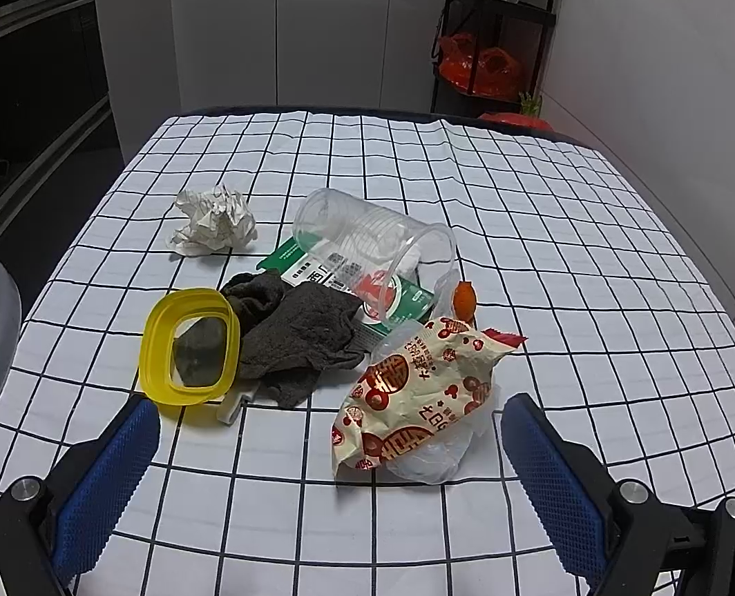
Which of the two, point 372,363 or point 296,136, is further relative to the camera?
point 296,136

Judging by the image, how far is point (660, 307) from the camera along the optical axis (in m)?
0.349

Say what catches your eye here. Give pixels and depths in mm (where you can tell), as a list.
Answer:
- clear plastic cup (377, 249)
- yellow-rimmed lid (153, 352): 249 mm
- dark grey rag (301, 332): 258 mm
- snack wrapper (418, 394): 199 mm

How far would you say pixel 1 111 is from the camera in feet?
1.416

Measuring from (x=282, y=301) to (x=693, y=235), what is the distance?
0.648 metres

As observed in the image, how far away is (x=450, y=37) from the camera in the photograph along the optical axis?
1.020m

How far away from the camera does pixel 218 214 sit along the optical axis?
31.0 centimetres

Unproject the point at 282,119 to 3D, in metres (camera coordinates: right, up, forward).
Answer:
(-0.115, 0.248, 0.543)

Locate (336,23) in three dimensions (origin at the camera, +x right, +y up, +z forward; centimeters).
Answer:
(-8.2, 87.3, 114.6)

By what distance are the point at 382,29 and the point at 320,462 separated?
134.2 cm

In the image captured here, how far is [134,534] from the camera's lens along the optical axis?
0.585ft

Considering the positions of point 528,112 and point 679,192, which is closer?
point 679,192

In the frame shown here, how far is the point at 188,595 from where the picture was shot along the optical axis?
0.161 meters

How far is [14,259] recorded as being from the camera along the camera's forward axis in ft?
1.725

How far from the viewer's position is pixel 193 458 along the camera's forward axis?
0.716 feet

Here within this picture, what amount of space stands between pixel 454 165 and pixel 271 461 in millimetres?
396

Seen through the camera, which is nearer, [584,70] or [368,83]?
[584,70]

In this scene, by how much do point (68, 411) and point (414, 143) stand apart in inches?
19.08
